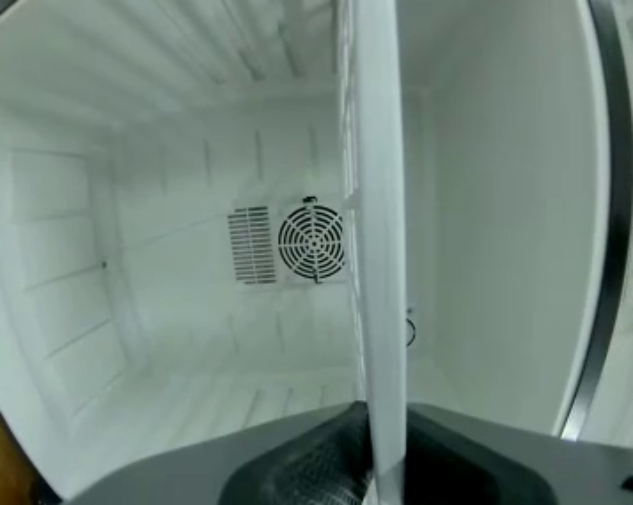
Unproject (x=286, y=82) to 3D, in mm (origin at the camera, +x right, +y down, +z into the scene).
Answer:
(-38, -183, 273)

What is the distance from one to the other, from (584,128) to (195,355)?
422 millimetres

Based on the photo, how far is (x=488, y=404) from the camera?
0.539 feet

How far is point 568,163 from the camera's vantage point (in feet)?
0.312

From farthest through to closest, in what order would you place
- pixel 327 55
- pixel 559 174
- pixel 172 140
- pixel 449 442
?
pixel 172 140, pixel 327 55, pixel 559 174, pixel 449 442

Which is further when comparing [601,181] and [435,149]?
[435,149]

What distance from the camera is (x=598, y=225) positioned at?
80 mm

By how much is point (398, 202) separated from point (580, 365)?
13.6cm

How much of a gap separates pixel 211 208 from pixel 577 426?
0.374m

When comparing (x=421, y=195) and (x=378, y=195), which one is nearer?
(x=378, y=195)

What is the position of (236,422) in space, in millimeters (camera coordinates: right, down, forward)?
(-86, 166, 239)

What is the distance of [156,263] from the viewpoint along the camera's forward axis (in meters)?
0.319

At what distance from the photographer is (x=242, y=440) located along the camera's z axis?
7.3 centimetres

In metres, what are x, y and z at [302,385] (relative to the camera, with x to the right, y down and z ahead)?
(-0.021, 0.156, 0.297)

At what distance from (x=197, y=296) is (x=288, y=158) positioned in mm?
191

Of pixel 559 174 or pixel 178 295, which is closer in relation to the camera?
pixel 559 174

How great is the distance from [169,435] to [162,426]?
1.6 centimetres

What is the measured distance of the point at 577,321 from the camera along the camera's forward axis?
0.090 metres

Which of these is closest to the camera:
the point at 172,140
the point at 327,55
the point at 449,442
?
the point at 449,442

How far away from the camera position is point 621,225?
0.250ft

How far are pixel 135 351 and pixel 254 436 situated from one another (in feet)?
1.189

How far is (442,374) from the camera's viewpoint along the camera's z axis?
0.897 ft

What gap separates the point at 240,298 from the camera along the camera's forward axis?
0.314m
